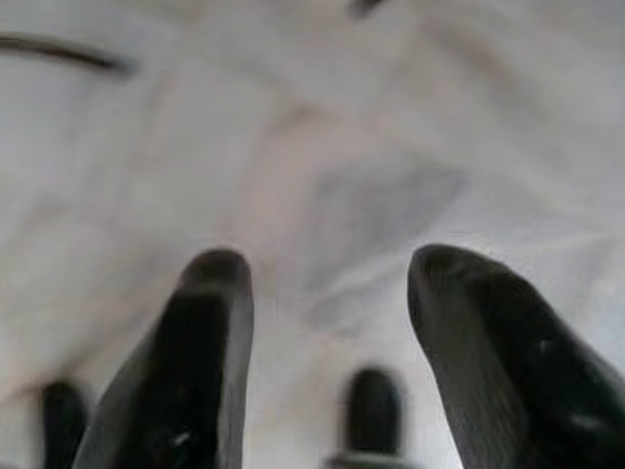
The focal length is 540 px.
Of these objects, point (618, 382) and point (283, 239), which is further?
point (283, 239)

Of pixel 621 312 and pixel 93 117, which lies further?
pixel 93 117

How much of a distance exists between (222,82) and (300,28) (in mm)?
140

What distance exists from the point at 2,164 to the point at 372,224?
0.549 meters

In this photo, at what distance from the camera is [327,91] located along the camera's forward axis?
76.0cm

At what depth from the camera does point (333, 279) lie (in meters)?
0.671

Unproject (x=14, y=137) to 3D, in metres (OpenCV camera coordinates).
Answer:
(-0.446, -0.145, 0.772)

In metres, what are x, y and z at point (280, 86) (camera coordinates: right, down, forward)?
(-0.047, -0.213, 0.771)

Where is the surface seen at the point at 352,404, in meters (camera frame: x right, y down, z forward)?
(0.046, 0.199, 0.640)

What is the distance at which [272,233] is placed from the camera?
69.2 centimetres

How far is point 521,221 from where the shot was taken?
0.685 m

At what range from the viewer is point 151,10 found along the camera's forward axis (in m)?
0.800

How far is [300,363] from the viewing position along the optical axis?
654 mm

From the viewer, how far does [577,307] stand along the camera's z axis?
65.2 cm

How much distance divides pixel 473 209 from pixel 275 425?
35.8 centimetres

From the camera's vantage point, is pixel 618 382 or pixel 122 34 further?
pixel 122 34

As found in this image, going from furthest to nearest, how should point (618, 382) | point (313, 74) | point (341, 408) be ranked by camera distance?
point (313, 74), point (341, 408), point (618, 382)

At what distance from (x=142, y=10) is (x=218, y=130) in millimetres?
236

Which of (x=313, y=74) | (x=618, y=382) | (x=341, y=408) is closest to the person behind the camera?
(x=618, y=382)

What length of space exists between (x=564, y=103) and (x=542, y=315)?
0.793m

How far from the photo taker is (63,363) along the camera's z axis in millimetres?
668

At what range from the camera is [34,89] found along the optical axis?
0.783 meters

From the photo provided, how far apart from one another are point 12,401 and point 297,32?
63.7 cm
